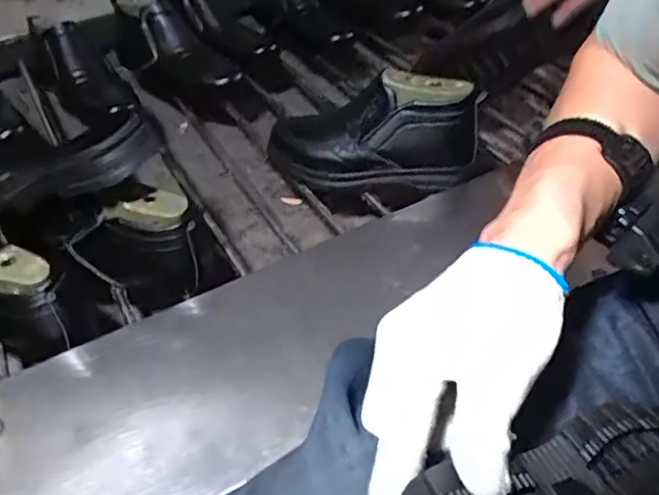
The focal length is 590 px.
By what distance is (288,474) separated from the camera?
13.62 inches

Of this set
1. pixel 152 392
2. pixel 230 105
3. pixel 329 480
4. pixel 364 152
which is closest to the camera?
pixel 329 480

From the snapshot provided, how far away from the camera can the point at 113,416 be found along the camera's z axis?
517 millimetres

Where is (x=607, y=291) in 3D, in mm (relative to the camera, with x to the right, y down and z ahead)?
(220, 35, 467)

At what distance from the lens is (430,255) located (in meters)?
0.66

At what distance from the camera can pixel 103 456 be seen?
0.49 metres

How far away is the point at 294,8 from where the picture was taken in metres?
0.98

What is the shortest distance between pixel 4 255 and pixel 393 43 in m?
0.85

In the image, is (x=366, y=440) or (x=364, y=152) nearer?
(x=366, y=440)

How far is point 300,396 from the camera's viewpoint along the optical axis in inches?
20.94

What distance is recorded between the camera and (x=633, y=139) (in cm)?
39.4

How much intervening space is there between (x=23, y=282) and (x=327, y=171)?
36.6 centimetres

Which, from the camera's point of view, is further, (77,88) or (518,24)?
(77,88)

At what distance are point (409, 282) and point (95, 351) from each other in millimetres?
329

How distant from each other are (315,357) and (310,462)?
0.22m

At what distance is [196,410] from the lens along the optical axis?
519mm

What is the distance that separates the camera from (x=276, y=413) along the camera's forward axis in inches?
20.47

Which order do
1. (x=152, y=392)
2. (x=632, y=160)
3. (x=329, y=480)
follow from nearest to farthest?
(x=329, y=480) < (x=632, y=160) < (x=152, y=392)

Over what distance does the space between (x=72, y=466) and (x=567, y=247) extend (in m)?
0.42

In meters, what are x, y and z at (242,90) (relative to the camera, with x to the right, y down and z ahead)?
(-0.149, -0.267, 1.007)

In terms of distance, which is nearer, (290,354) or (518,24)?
(290,354)

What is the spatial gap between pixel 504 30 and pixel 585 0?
101 millimetres

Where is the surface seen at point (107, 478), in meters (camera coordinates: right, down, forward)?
(-0.181, 0.188, 0.479)
